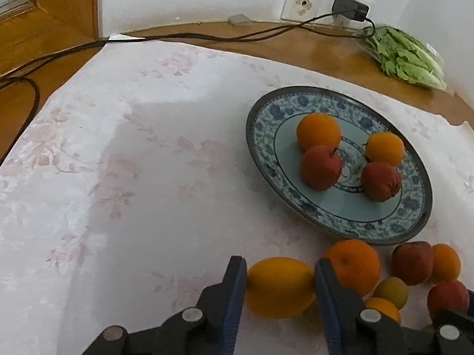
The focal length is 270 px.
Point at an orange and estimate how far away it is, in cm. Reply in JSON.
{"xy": [316, 127], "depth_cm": 19.6}
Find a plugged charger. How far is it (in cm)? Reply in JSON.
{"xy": [345, 6], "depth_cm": 43.0}
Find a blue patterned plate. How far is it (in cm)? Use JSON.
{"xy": [340, 210], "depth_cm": 19.1}
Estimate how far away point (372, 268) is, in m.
0.141
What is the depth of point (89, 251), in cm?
12.5
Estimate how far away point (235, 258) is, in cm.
11.6
